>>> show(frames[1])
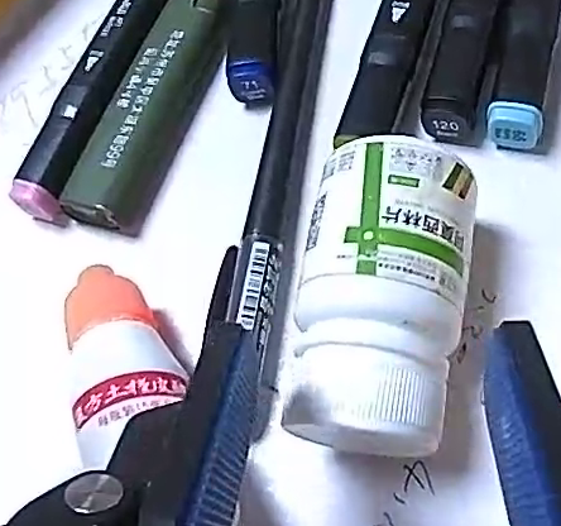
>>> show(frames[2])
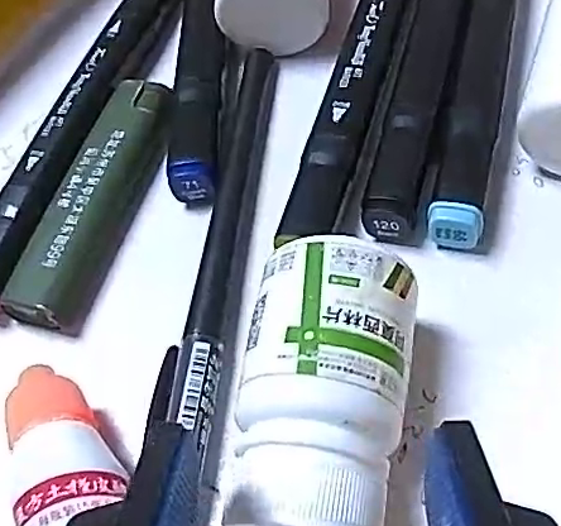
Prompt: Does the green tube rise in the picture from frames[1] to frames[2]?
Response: No.

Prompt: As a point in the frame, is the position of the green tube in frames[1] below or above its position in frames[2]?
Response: Above.

